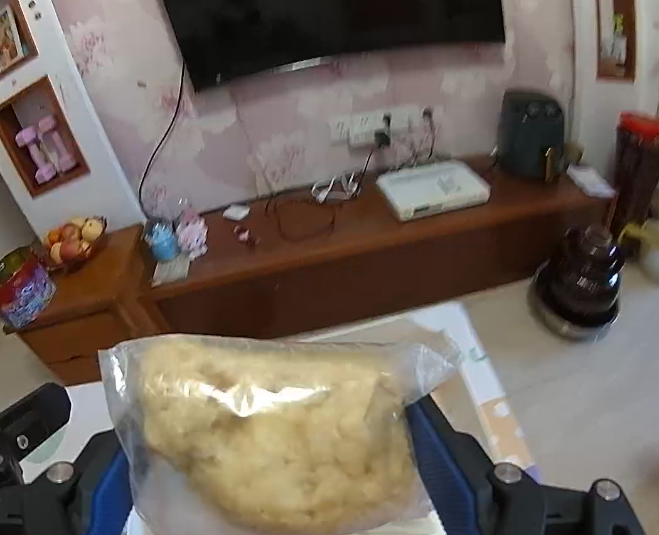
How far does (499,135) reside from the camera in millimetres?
1301

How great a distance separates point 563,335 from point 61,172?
1848mm

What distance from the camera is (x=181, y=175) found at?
50.23 inches

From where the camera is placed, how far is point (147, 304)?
3.624 feet

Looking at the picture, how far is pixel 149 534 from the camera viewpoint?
0.25 m

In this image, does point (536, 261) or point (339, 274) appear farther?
point (536, 261)

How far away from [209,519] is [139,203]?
1422 mm

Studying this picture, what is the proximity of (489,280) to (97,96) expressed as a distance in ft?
4.95

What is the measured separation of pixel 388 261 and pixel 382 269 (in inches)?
1.30

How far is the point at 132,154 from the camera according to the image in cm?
118.0

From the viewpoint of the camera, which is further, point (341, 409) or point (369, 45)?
point (369, 45)

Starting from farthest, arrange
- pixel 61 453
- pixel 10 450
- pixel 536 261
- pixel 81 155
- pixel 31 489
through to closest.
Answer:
1. pixel 536 261
2. pixel 81 155
3. pixel 61 453
4. pixel 10 450
5. pixel 31 489

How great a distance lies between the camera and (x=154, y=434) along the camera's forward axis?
7.9cm

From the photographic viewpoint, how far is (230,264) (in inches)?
43.89

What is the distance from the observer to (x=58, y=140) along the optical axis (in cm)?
102.7

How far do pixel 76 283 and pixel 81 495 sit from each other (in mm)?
1182

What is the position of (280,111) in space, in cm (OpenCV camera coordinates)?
(-15.0, -52.3, 120.0)

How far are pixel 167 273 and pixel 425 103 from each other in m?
1.06

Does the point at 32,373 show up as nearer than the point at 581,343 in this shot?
No

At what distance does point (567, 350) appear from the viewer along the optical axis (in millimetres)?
1099

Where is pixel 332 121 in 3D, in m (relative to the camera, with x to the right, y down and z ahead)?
(0.019, -0.502, 1.254)

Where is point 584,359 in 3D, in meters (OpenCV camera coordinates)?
(0.871, 0.287, 1.059)

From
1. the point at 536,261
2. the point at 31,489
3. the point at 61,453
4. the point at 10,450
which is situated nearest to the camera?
the point at 31,489
